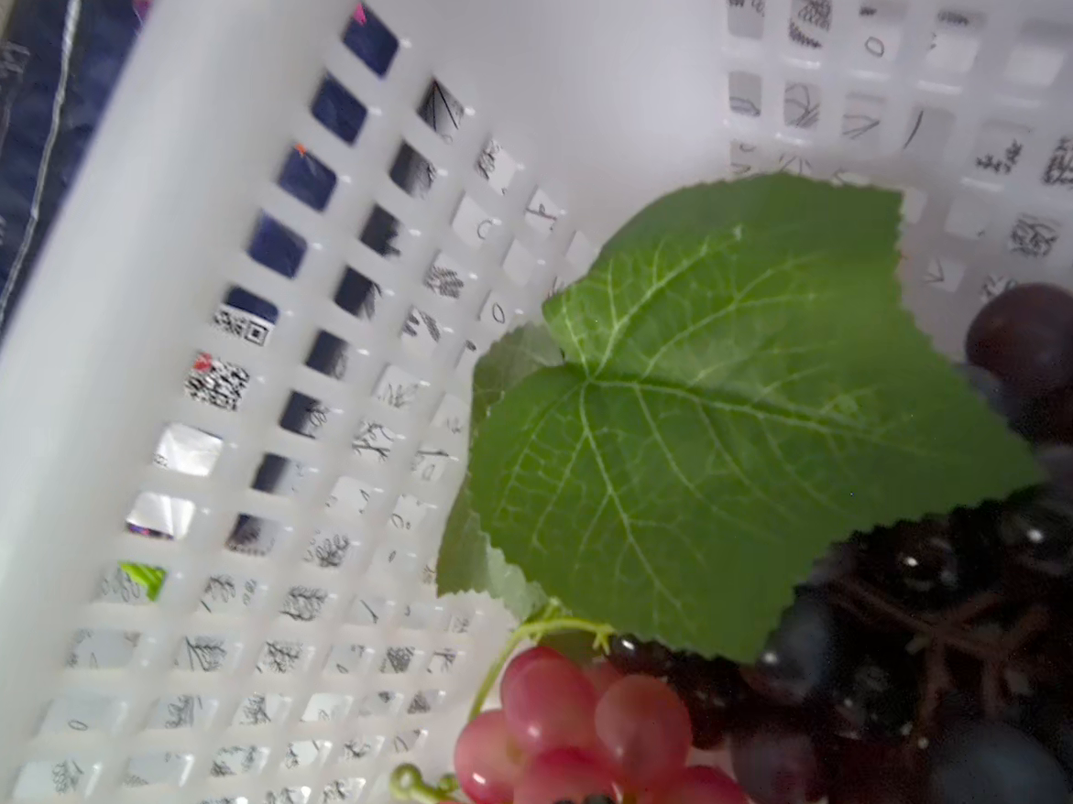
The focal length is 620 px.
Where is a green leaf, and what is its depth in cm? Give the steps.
Pixel: (750, 418)
Edges: (505, 552), (902, 306)
Apparent size = √((902 - 505)² + (552 - 306)²) = 467 px
True size ≈ 6.6 cm
Distance = focal length · true size / apparent size = 620 · 6.6 / 467 = 8.8 cm
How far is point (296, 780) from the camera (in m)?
0.132
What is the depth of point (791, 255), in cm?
9.1
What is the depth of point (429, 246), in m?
0.108
